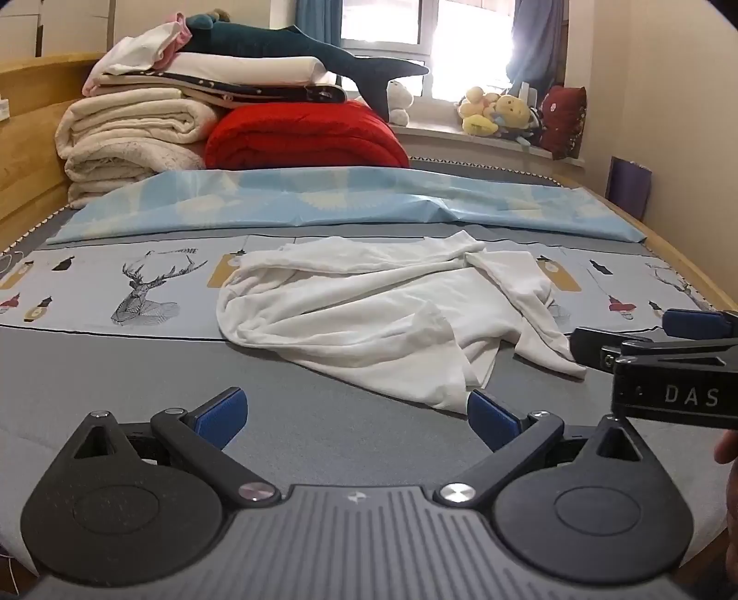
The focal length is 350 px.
The red quilt at 304,138 is how far from the grey mattress cover at 137,369 (mm)? approximately 722 mm
Pixel 142,537 is how far from the dark plush shark at 300,46 (mm)? approximately 1234 mm
Pixel 131,208 is how far from pixel 265,57 (mm)? approximately 639 mm
Pixel 66,249 is how far from pixel 437,449 (mm)? approximately 949 mm
Pixel 330,315 is how far from pixel 129,556 (mm)? approximately 401 mm
How far is pixel 265,57 from where the picture was taken (mm)? approximately 873 mm
What is the depth value of the dark plush shark at 300,46 (mm)? approximately 870 mm
